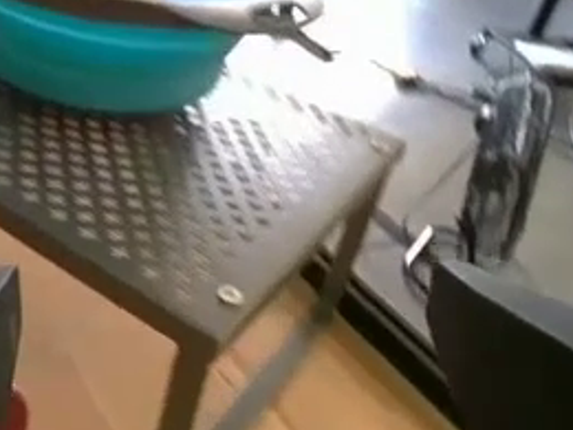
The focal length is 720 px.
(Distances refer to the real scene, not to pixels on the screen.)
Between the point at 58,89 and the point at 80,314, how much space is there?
0.511 feet

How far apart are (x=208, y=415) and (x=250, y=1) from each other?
8.81 inches

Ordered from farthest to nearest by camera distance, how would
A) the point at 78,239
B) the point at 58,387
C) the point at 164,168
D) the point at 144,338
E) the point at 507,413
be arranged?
the point at 144,338 > the point at 58,387 > the point at 164,168 > the point at 78,239 > the point at 507,413

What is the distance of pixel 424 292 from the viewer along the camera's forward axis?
1.96 m

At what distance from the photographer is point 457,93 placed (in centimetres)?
315.8

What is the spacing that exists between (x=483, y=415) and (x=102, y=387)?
32.5cm

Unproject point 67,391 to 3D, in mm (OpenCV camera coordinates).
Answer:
(-120, 96, 380)

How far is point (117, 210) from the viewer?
0.973 ft

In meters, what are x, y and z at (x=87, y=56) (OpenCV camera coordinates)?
(-0.090, -0.071, 0.308)

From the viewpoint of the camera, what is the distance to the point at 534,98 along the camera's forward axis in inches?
70.75

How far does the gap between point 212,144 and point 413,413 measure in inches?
8.18

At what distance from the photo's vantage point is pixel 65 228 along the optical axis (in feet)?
0.91

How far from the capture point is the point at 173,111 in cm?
37.4

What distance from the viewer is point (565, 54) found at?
3531 millimetres

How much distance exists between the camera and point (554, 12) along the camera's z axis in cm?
392.6

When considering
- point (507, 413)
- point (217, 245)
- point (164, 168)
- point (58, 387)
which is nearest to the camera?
point (507, 413)

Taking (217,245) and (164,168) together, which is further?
(164,168)

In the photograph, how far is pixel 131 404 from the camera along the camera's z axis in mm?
386

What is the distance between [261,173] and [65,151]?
9.5 cm

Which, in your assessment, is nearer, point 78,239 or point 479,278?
point 479,278

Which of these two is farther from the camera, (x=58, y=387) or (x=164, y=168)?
(x=58, y=387)

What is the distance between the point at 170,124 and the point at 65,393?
0.16 m

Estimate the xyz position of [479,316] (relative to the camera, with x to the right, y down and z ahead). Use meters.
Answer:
(0.024, 0.013, 0.097)
